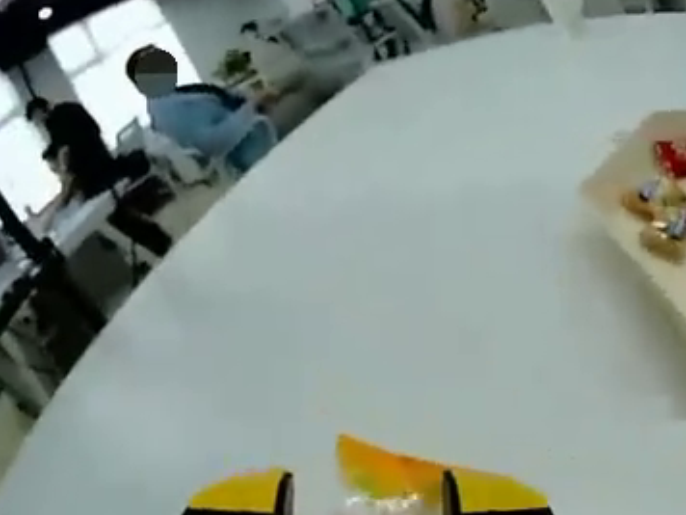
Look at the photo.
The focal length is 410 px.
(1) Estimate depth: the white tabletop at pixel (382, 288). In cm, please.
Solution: Approximately 23.9 centimetres.
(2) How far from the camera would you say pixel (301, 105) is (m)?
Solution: Approximately 1.744 metres.
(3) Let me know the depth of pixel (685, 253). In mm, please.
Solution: Approximately 146 millimetres.
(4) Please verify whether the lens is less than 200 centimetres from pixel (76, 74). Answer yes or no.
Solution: No.
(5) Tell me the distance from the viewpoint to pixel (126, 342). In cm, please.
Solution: Approximately 35.0 centimetres.
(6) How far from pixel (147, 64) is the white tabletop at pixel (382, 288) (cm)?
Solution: Approximately 174.5 centimetres.
